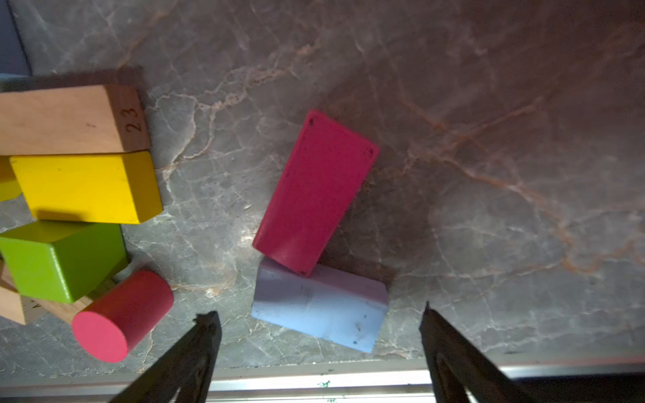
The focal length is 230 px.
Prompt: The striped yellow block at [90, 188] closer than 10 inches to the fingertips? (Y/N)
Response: Y

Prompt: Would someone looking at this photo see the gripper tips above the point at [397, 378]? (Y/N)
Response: Y

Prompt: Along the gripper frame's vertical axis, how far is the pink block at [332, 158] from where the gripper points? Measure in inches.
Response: up: 2.5

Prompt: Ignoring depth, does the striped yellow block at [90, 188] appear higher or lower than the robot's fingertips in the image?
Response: higher

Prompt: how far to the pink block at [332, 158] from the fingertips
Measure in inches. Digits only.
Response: 2.6

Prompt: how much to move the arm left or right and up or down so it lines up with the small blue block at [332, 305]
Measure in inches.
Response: right: 0.2, then up: 0.0

